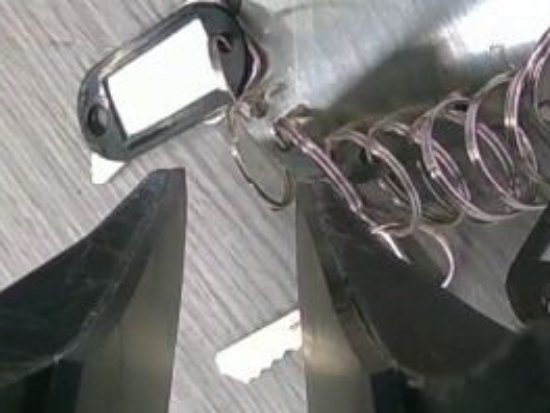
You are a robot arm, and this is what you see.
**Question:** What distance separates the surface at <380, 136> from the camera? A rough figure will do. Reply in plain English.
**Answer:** The camera is separated from the surface at <380, 136> by 15 centimeters.

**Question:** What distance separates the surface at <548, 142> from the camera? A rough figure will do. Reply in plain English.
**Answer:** The camera is separated from the surface at <548, 142> by 14 centimeters.

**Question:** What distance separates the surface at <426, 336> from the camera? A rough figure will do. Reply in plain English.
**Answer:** The camera is separated from the surface at <426, 336> by 8 centimeters.

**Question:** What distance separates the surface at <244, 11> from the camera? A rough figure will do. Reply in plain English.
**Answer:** The camera is separated from the surface at <244, 11> by 16 centimeters.

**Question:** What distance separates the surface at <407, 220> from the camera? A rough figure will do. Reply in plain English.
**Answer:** The camera is separated from the surface at <407, 220> by 15 centimeters.

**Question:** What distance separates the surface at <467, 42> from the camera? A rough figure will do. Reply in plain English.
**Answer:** The camera is separated from the surface at <467, 42> by 14 centimeters.

